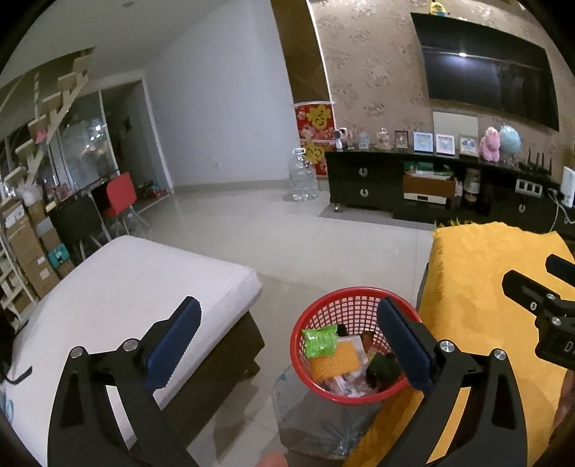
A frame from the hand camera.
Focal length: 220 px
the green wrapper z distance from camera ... 30 cm
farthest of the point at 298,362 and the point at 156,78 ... the point at 156,78
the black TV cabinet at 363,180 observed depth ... 128 cm
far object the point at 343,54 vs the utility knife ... can't see any utility knife
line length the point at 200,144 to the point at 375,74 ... 211 cm
